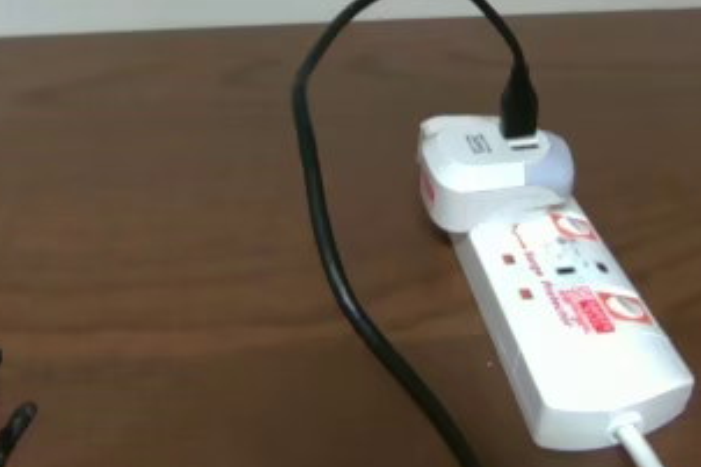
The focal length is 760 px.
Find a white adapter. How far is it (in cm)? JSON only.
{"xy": [600, 375], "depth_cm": 27.3}
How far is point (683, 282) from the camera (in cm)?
35.2
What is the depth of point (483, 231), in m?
0.35
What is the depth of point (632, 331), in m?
0.29
